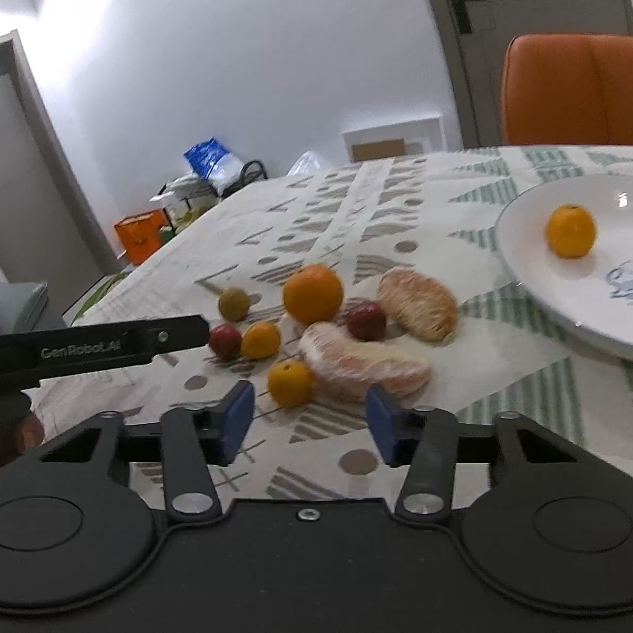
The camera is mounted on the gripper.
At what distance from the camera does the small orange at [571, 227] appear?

21.8 cm

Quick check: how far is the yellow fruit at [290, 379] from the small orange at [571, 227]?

20.6 cm

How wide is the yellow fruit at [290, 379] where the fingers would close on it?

2.4 cm

